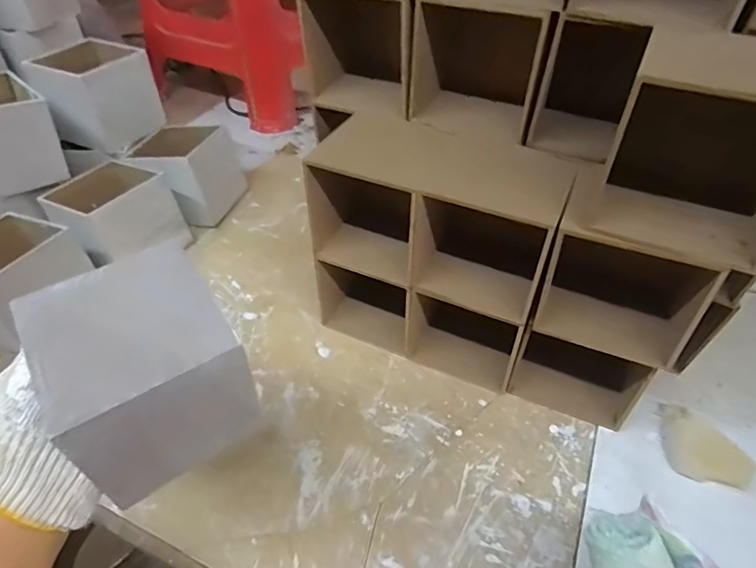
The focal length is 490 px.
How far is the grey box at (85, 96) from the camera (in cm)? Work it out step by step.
Edges: (35, 90), (145, 51)
True size ≈ 16.7 cm
Size in pixels = sqrt((145 - 35)^2 + (90 - 51)^2) = 117 px
Distance = focal length * true size / size in pixels = 490 * 16.7 / 117 = 69.9 cm
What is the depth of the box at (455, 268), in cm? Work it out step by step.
Edges: (302, 169), (549, 249)
True size ≈ 26.9 cm
Size in pixels = sqrt((549 - 302)^2 + (249 - 169)^2) = 260 px
Distance = focal length * true size / size in pixels = 490 * 26.9 / 260 = 50.7 cm
